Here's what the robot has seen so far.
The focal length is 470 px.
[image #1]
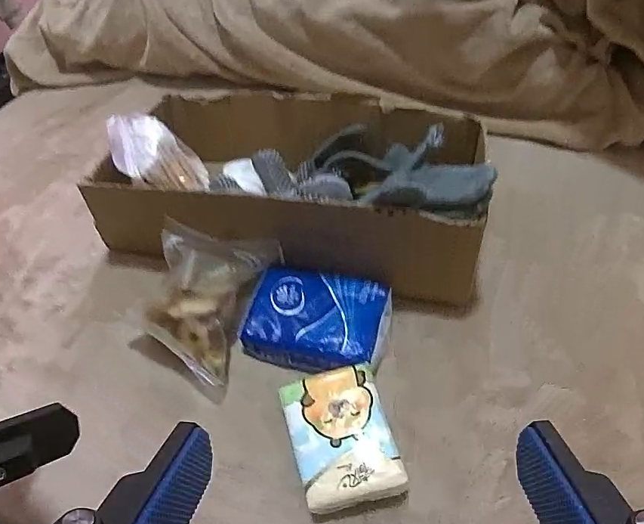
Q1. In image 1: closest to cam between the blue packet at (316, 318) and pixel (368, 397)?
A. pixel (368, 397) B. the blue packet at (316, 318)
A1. A

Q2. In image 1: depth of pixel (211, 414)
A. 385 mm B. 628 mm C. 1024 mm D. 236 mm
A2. D

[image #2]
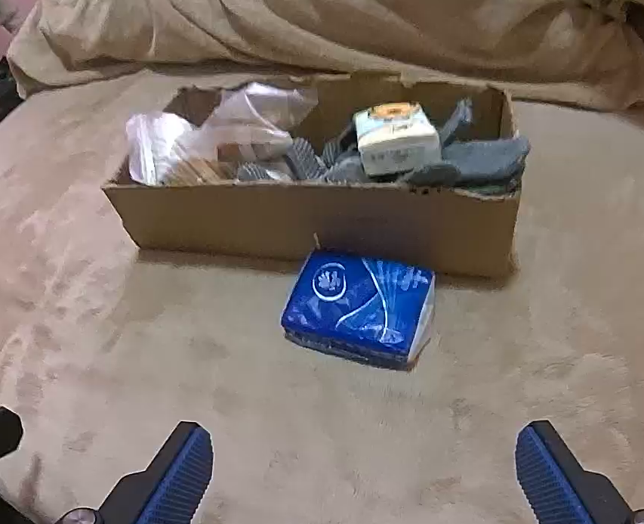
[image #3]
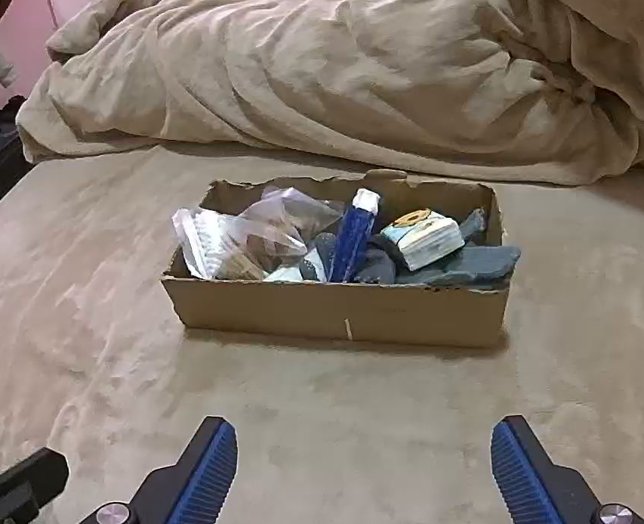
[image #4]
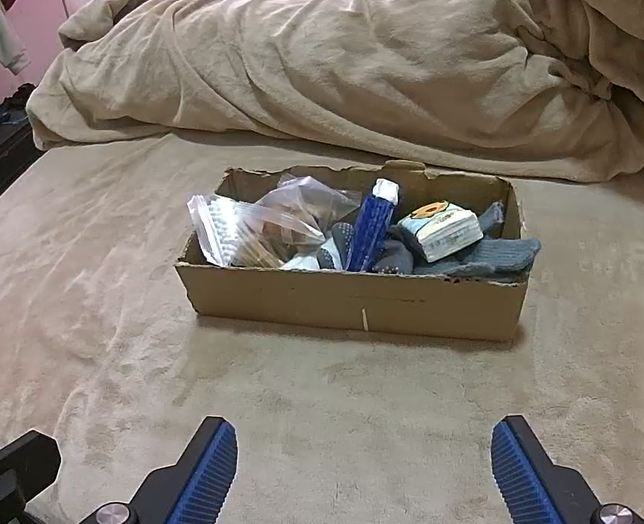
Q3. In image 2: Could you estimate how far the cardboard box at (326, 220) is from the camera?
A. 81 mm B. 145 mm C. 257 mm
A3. C

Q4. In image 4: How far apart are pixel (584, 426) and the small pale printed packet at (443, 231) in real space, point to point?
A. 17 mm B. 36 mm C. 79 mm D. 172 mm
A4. D

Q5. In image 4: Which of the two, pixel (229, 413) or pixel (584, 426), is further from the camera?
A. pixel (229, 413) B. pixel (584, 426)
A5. A

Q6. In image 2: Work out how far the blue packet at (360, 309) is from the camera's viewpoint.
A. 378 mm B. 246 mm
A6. B

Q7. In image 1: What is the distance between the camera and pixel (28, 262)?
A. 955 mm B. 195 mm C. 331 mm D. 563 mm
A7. C

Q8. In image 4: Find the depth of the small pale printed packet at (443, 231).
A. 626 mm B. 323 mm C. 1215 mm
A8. B

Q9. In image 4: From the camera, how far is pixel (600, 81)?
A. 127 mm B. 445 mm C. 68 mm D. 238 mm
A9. B

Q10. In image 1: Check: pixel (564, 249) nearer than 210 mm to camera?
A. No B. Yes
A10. A

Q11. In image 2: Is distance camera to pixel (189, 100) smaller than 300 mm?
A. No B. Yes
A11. A

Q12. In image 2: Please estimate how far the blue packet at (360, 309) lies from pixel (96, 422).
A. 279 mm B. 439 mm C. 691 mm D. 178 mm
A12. D

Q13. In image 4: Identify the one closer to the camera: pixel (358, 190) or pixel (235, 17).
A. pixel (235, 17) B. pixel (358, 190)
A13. B

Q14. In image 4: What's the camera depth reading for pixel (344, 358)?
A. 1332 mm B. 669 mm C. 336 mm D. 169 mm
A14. C

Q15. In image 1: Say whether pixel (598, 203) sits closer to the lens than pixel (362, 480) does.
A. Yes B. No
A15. B

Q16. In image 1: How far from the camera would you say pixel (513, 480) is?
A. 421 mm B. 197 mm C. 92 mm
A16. B

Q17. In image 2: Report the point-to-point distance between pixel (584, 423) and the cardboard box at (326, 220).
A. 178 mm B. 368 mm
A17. A

